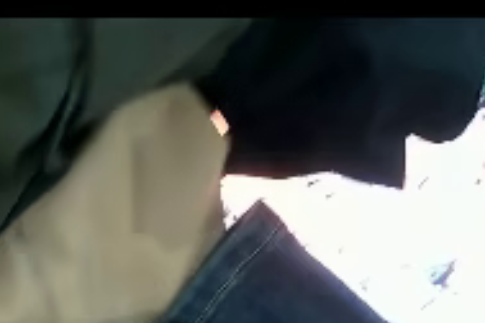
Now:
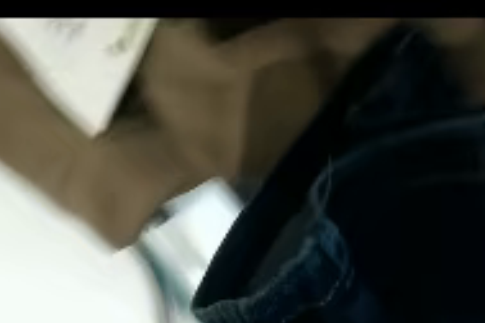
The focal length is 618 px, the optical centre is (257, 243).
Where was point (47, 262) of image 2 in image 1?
out of view
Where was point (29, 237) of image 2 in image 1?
out of view
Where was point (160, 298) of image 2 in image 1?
out of view
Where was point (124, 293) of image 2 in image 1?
out of view
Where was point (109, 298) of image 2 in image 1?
out of view
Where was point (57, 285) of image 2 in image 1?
out of view
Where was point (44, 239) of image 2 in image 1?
out of view
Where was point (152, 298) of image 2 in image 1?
out of view
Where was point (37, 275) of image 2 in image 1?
out of view
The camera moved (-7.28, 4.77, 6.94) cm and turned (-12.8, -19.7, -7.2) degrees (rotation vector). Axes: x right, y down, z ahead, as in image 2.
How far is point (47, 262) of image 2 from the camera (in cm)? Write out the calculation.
In image 1: out of view, so can't triangulate
Depth by eye ~ 30.5 cm
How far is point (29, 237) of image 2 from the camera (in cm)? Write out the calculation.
In image 1: out of view, so can't triangulate
Depth by eye ~ 30.4 cm
